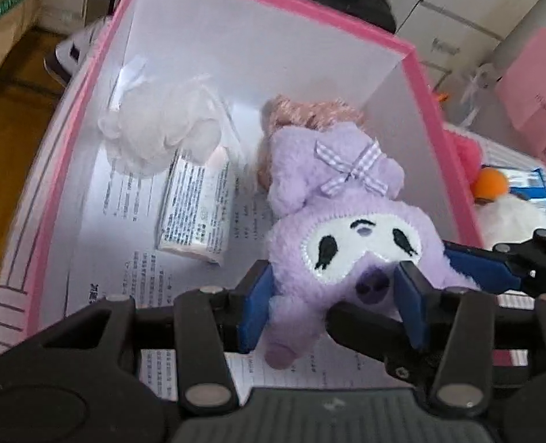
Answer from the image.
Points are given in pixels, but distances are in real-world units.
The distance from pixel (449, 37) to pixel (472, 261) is 117.8 cm.
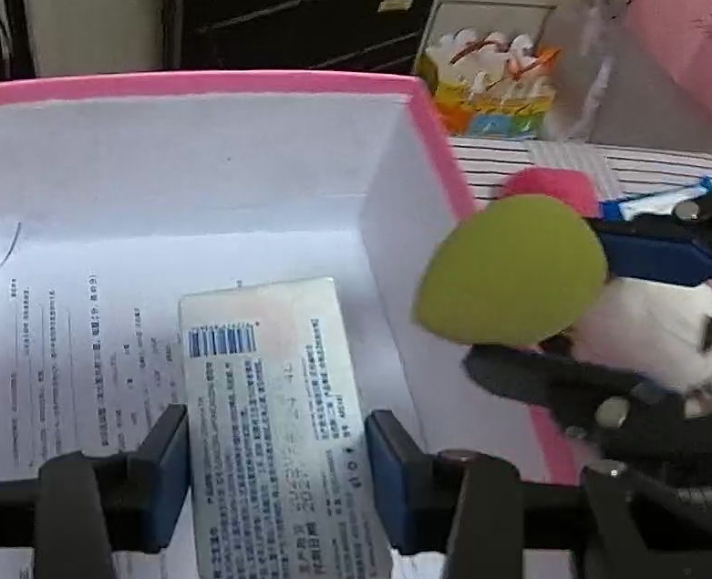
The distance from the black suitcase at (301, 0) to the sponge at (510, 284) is 73.2 cm.
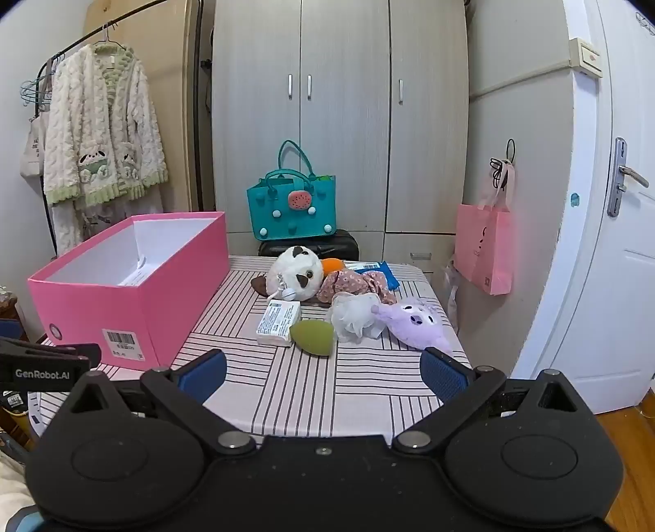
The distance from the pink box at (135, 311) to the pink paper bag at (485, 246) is 97.8 cm.
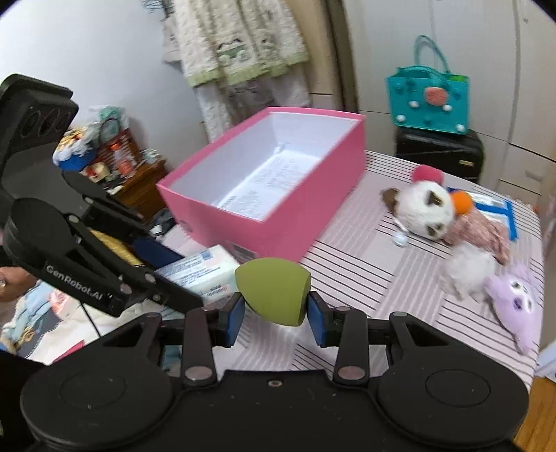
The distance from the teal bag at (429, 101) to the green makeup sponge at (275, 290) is 88.5 cm.
